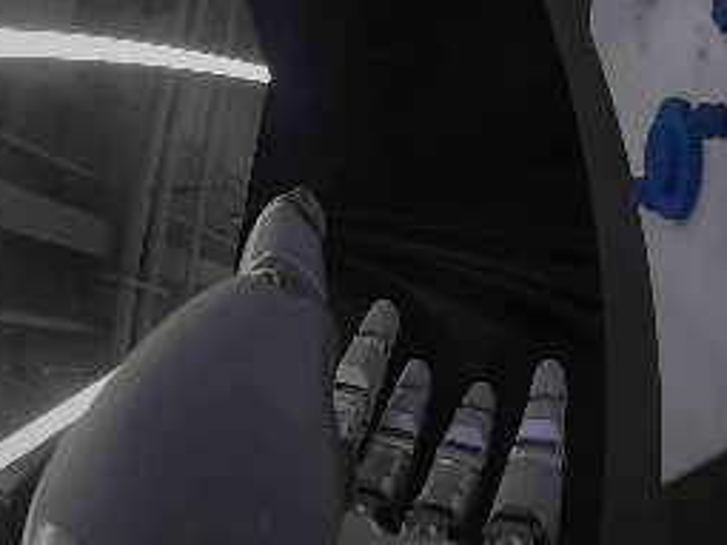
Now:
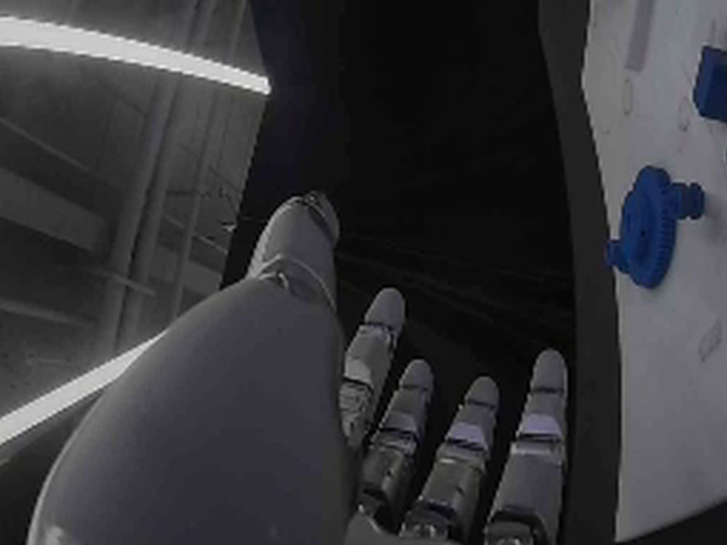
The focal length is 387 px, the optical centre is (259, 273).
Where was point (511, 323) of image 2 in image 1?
[528, 288]
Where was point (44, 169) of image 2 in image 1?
[48, 179]
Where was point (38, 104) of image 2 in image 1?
[38, 114]
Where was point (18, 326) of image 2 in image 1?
[32, 338]
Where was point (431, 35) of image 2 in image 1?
[430, 6]
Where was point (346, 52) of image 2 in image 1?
[345, 32]
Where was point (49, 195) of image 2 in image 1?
[55, 204]
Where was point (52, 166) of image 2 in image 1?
[57, 175]
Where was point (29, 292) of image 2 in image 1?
[41, 302]
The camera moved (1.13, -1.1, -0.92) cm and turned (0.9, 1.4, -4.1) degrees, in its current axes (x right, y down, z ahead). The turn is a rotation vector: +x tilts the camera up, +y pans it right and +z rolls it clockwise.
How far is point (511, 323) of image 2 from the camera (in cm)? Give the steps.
Match in image 1: (528, 288)
Lens distortion: too large to triangulate
Depth ≈ 89.9 cm
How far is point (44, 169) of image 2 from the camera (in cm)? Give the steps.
Match in image 1: (48, 179)
Lens distortion: too large to triangulate
Depth ≈ 205.6 cm
